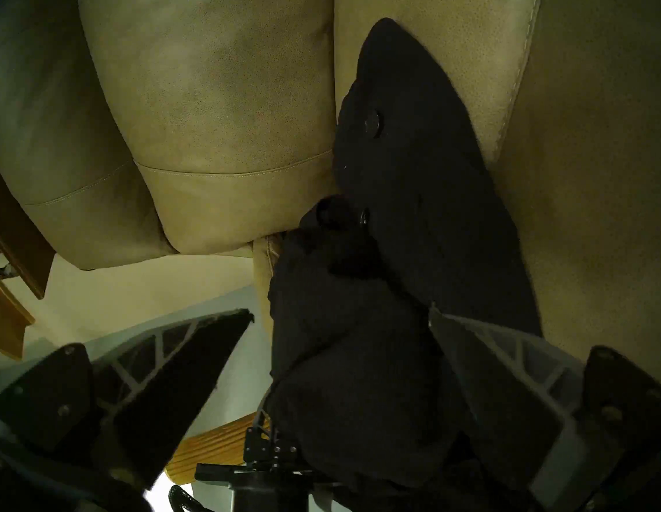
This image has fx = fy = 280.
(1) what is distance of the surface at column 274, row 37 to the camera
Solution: That's 30.0 centimeters.
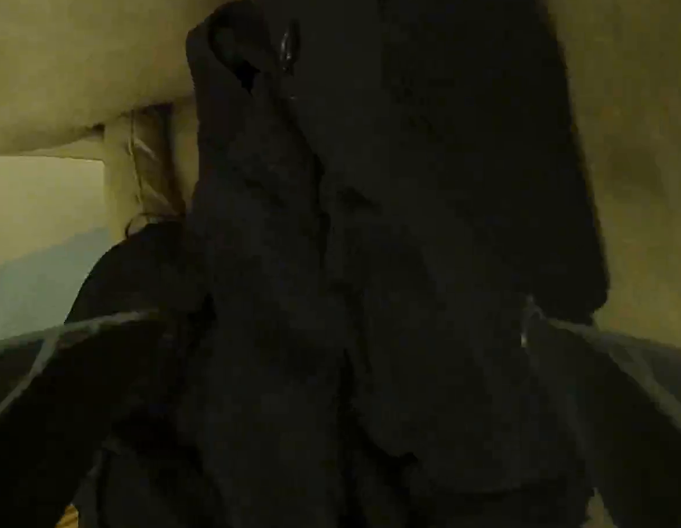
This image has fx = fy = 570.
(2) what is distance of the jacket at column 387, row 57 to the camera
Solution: That's 18.8 centimeters.
